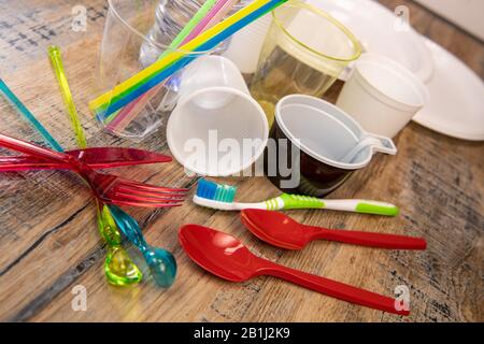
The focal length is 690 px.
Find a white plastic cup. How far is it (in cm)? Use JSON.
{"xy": [216, 120], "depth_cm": 57.3}
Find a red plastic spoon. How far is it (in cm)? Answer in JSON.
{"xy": [252, 266], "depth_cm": 49.2}
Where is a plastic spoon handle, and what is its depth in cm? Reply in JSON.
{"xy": [331, 287], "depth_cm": 50.5}
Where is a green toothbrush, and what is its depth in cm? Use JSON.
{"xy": [284, 201], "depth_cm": 54.6}
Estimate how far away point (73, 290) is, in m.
0.447
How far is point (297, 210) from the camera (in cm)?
56.1
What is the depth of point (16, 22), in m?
0.599
